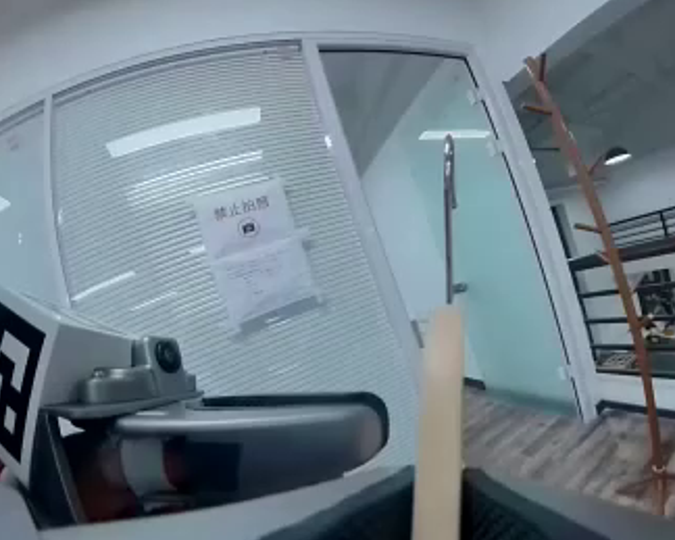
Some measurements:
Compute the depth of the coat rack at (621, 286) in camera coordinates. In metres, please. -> 0.68
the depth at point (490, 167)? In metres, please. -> 1.71
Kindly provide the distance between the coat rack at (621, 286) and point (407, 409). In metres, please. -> 0.96
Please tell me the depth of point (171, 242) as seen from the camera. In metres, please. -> 1.14
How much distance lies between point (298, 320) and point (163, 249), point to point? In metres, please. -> 0.54
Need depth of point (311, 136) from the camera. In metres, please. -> 1.32
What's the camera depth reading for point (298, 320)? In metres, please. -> 1.19
